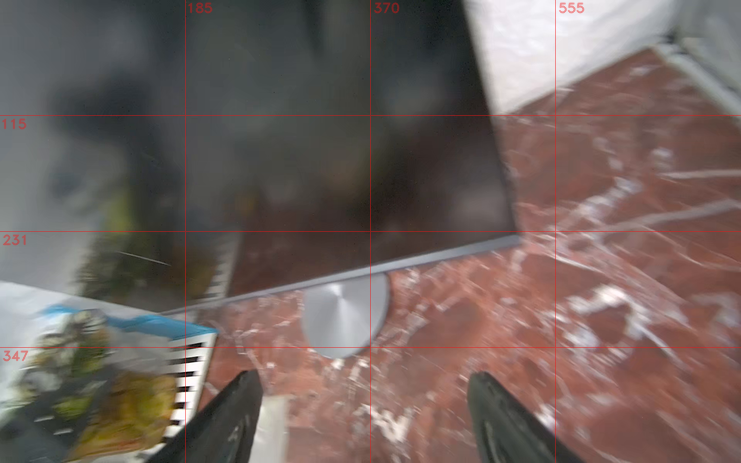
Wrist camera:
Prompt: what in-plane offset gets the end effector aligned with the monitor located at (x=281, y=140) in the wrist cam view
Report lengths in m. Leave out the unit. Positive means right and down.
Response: (-0.046, -0.066)

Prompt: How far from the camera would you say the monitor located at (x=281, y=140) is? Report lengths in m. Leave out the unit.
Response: 0.144

